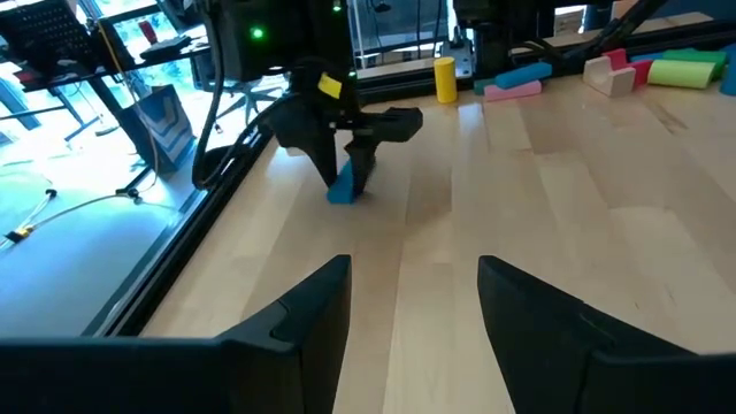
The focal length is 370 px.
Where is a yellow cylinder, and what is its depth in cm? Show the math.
Position in the image: (445, 84)
Endpoints: (443, 57), (447, 102)
Apparent size = sqrt((447 - 443)^2 + (102 - 57)^2) = 45 px
Actual size ≈ 6.3 cm
Distance from the camera = focal length * actual size / apparent size = 370 * 6.3 / 45 = 51.8 cm
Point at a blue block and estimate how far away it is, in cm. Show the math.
Position in the image: (537, 70)
Endpoints: (496, 83), (551, 67)
Apparent size = sqrt((551 - 496)^2 + (83 - 67)^2) = 57 px
Actual size ≈ 8.0 cm
Distance from the camera = focal length * actual size / apparent size = 370 * 8.0 / 57 = 51.9 cm
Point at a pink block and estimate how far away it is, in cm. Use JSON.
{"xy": [497, 93], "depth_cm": 52.5}
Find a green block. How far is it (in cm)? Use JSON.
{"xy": [717, 58], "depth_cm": 42.9}
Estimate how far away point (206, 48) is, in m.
1.77
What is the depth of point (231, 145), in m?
0.54
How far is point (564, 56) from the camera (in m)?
0.53
